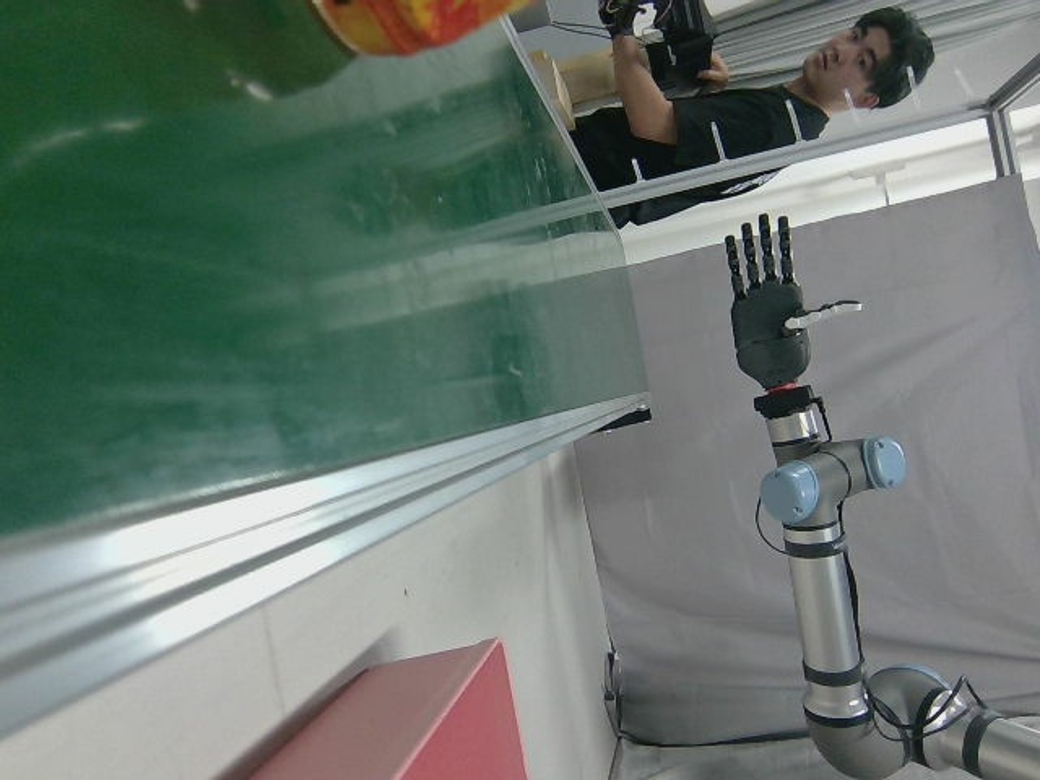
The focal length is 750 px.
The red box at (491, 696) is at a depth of 56.1 cm.
